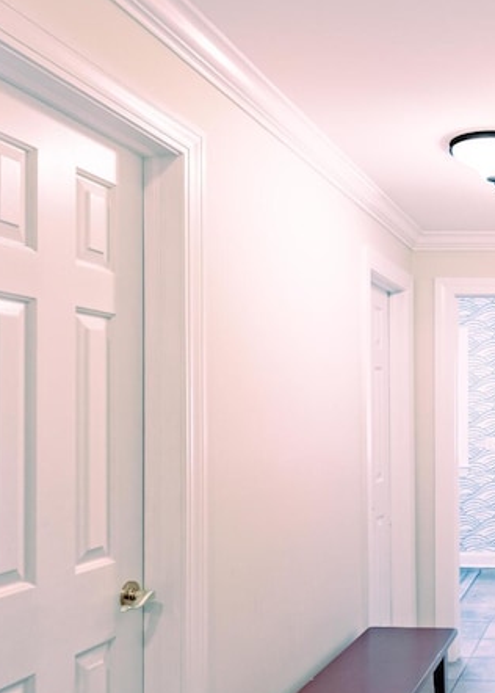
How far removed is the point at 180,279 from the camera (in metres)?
2.62

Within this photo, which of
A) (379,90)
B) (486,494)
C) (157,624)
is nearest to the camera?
(157,624)

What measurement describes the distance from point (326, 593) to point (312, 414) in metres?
0.67

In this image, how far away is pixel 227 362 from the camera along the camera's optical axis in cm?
295

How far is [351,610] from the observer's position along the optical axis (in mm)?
4264

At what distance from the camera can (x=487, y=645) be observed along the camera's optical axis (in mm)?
6216

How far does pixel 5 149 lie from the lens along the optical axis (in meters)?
2.07

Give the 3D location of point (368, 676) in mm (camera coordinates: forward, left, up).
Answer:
(3578, -409, -1117)

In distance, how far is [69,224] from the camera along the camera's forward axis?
89.7 inches

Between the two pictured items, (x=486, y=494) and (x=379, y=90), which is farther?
(x=486, y=494)

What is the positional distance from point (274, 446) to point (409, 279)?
255cm

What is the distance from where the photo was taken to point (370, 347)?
15.8 feet

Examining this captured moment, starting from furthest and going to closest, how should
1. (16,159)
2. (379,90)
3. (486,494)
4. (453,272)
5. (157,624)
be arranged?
(486,494) > (453,272) > (379,90) > (157,624) > (16,159)

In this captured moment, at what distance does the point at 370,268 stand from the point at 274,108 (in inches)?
60.8

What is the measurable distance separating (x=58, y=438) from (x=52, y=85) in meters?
0.67

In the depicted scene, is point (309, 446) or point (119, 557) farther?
point (309, 446)

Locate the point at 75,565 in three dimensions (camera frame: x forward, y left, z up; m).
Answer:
(2.25, 0.36, -0.45)

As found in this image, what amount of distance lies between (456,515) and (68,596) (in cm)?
376

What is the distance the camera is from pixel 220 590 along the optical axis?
2.80 meters

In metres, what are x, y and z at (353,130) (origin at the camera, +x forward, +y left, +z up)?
(3.72, -0.36, 0.72)

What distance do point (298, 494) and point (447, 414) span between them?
2.30m

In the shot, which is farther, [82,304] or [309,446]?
[309,446]

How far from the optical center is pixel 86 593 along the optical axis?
7.49ft
